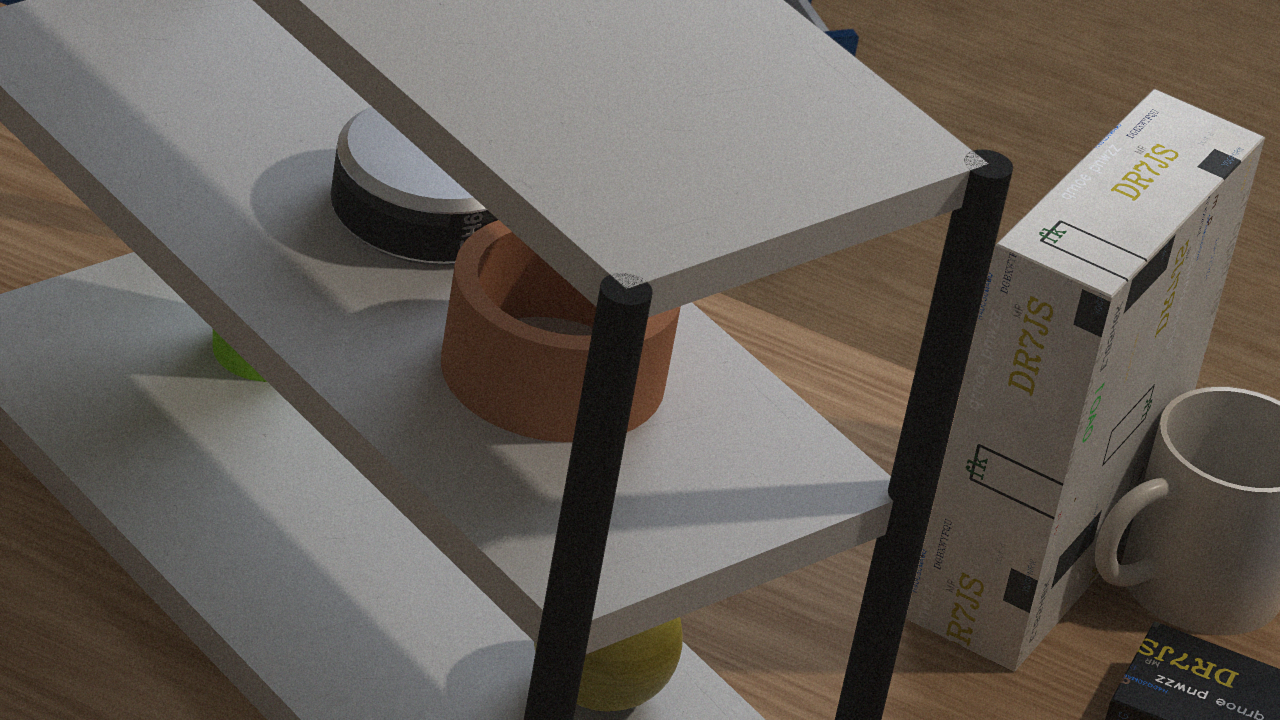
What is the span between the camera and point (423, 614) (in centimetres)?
203.3

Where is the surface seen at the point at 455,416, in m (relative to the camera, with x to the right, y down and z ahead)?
(-0.076, 0.023, 1.877)

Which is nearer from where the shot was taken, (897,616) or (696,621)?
(897,616)

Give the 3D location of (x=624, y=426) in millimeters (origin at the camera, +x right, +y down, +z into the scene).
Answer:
(-6, 25, 1712)

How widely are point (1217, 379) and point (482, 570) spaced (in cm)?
213.8

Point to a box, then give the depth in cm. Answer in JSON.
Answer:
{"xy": [1079, 371], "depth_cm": 198.9}

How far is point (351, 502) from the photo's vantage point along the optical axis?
2.088m

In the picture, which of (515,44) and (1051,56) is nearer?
(515,44)

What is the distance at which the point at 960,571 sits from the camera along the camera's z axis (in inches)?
81.76

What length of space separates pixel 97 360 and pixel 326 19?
0.397m

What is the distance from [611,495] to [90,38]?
17.67 inches

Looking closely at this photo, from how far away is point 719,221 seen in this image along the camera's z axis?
5.655 ft

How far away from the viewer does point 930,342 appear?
71.91 inches

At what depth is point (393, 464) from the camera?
6.057ft

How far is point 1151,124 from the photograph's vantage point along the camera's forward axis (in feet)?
6.804

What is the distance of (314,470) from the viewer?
82.77 inches

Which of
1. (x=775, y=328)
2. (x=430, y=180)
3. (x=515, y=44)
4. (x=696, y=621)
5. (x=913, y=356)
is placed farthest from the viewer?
(x=913, y=356)

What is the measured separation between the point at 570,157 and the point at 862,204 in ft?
0.371
